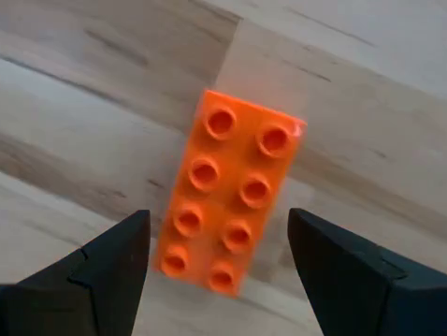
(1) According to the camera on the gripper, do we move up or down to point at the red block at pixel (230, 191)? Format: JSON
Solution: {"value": "up"}
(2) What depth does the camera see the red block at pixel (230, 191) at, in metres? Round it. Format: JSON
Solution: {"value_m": 0.10}
